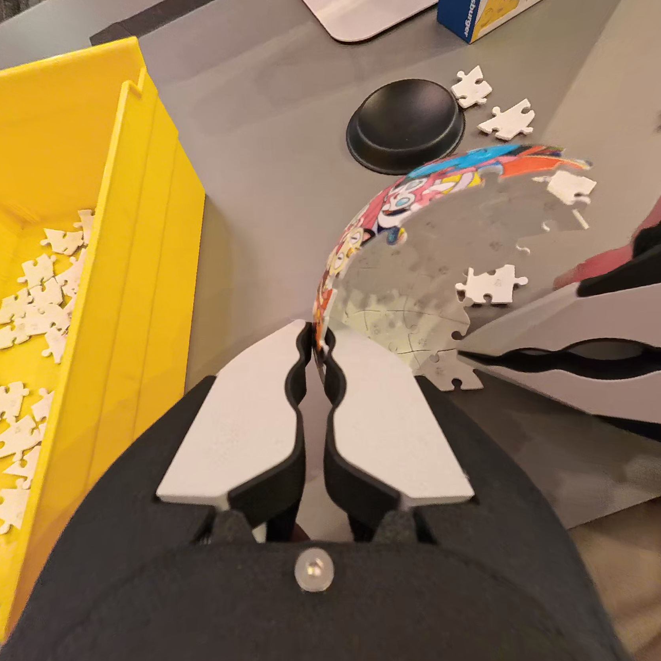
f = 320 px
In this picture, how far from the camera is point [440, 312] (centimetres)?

It's 19.1 centimetres away.

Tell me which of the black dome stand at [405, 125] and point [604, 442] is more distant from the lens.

My answer is the black dome stand at [405, 125].

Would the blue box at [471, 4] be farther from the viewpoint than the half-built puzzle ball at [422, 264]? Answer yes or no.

Yes

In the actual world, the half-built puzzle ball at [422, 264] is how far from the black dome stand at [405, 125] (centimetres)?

It's about 15.1 centimetres.

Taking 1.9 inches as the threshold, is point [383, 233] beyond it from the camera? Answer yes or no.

Yes

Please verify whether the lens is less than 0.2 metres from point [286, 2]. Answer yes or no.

No

